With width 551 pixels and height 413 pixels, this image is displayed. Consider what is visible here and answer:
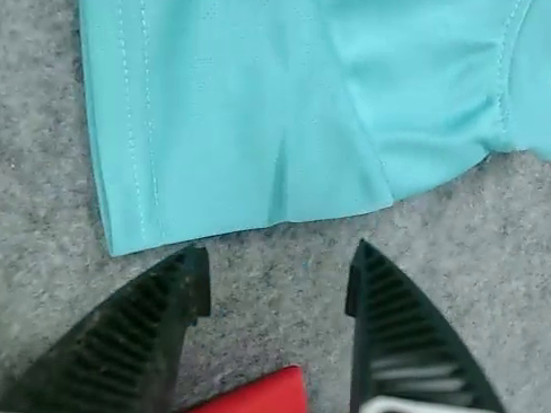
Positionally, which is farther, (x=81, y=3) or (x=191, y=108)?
(x=191, y=108)

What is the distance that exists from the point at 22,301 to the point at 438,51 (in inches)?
6.94

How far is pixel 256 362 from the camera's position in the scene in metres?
0.208

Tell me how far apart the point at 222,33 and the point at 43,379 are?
0.119m

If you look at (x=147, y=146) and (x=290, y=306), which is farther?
(x=290, y=306)

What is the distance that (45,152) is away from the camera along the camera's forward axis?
15.0 cm

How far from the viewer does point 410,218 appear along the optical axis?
22.5cm

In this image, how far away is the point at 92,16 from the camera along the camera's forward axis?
14.5 cm

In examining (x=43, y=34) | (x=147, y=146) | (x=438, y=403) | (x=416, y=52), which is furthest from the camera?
(x=416, y=52)

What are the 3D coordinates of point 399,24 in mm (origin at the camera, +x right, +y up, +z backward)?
(46, 68, -195)

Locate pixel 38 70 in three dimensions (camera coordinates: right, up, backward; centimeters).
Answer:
(-6.8, 3.9, -14.3)

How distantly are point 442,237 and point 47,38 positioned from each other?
17.9 centimetres

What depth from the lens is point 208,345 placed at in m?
0.195

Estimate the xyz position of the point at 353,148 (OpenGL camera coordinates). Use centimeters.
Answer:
(3.0, 2.2, -19.7)

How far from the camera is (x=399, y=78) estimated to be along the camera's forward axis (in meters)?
0.201

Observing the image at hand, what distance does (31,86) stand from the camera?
14.4 centimetres

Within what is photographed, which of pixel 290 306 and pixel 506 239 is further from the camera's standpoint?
pixel 506 239

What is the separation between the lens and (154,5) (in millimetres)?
152

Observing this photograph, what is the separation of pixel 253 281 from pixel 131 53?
94mm

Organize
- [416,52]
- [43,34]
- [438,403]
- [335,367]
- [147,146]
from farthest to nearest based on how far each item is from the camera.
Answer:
1. [335,367]
2. [416,52]
3. [147,146]
4. [43,34]
5. [438,403]

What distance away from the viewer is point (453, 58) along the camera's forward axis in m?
0.209
